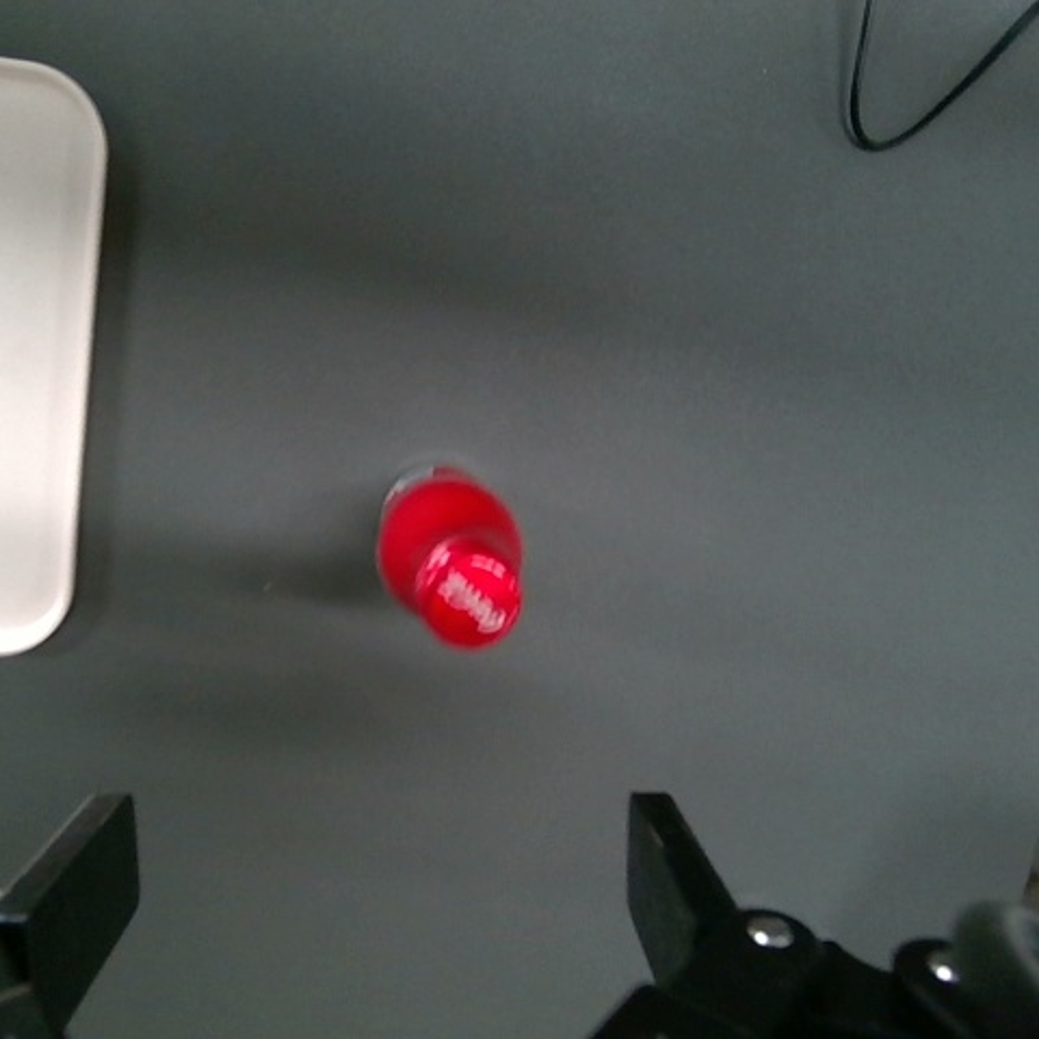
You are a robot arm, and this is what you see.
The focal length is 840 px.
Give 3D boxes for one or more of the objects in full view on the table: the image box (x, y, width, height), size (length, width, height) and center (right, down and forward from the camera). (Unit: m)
- red bottle: [377, 468, 145, 181], [0.043, 0.040, 0.179], [-0.031, 0.003, 0.305] m

